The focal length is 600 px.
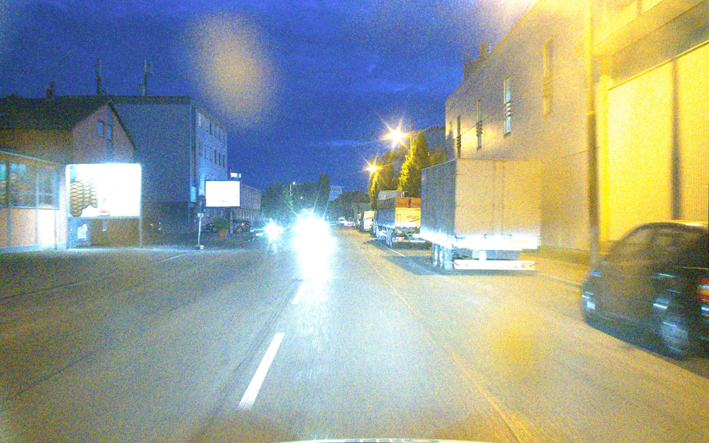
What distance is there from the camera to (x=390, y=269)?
737 inches

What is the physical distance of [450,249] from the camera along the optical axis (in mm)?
19213

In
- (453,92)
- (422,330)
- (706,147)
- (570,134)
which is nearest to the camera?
(422,330)

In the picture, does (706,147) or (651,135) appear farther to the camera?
(651,135)

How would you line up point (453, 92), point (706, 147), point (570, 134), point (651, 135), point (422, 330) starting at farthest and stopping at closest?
1. point (453, 92)
2. point (570, 134)
3. point (651, 135)
4. point (706, 147)
5. point (422, 330)

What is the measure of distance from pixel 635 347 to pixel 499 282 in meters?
7.48

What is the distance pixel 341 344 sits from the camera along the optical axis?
7434 millimetres

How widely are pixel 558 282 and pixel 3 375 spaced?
40.8ft

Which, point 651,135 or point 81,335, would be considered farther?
point 651,135

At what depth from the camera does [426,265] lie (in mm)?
20664

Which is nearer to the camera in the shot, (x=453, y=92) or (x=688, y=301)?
(x=688, y=301)

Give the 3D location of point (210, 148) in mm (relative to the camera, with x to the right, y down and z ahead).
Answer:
(-17530, -7775, 69837)

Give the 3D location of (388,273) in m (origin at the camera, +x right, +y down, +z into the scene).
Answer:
(0.82, 1.55, 17.31)

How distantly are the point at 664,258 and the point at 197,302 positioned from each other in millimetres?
7930

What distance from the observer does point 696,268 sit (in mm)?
6665

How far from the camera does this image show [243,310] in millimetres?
10121

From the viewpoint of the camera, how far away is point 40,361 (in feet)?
21.9

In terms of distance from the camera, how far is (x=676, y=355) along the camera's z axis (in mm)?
6980

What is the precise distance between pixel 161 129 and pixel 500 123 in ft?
122

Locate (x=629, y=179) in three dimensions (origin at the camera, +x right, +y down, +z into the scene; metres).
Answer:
(9.11, -1.25, 20.16)

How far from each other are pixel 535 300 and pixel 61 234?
28.4 m

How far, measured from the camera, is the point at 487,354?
6888 millimetres

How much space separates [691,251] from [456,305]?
457cm
